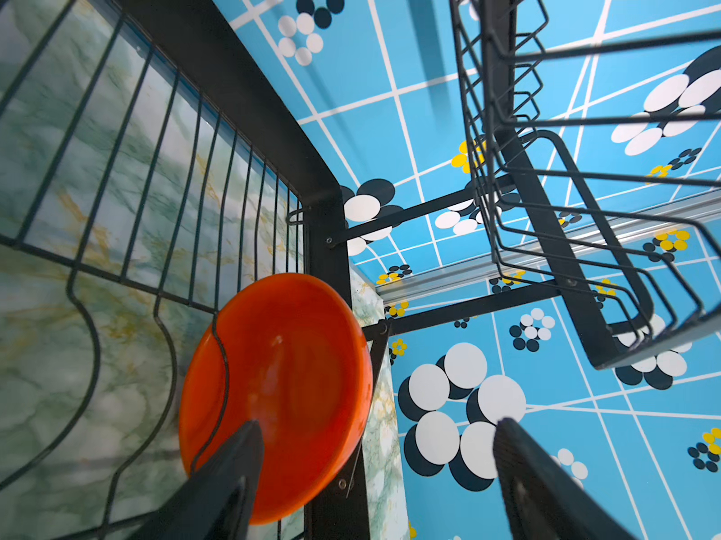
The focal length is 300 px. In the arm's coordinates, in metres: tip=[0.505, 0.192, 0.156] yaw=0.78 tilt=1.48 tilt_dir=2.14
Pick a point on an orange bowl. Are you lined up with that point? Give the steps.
Orange bowl: pixel (291, 334)
Spot straight below the gripper: (86, 490)
Error right in the image ~ 0.031 m
Error up in the image ~ 0.081 m
Image right, in the arm's axes = (cos(yaw), sin(yaw)) = (cos(0.78), sin(0.78)) = (0.711, 0.703)
Image up, in the arm's axes = (-sin(yaw), cos(yaw)) = (-0.703, 0.711)
Move = error right * image right + error up * image up = 0.031 * (0.711, 0.703) + 0.081 * (-0.703, 0.711) = (-0.035, 0.079) m
Goal = tip + move = (0.505, 0.192) + (-0.035, 0.079) = (0.470, 0.271) m
Distance to move = sqrt((-0.035)**2 + 0.079**2) = 0.086 m
Lined up (within 0.02 m)? 0.086 >= 0.02, so no
